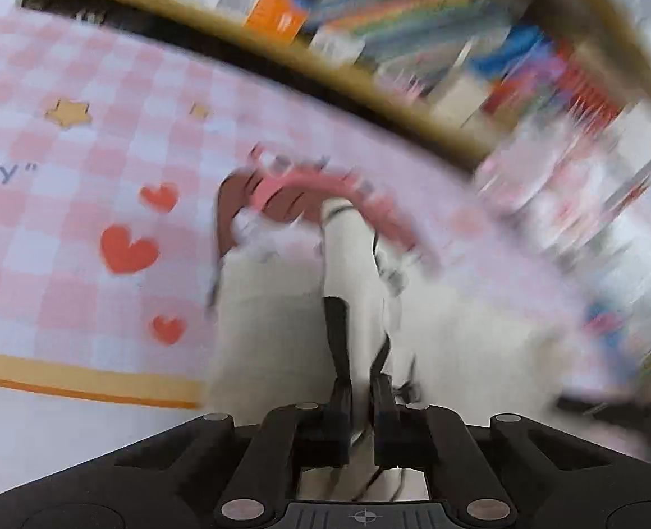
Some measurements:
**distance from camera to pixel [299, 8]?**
0.377 m.

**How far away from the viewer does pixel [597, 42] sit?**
0.458 m.

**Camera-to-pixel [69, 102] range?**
0.241 m.

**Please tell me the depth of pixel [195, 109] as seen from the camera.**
0.309 m.

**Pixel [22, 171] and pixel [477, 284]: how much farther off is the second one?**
0.182 m.

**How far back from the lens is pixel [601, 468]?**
0.058 m.

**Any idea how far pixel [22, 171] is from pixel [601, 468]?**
0.277 m.

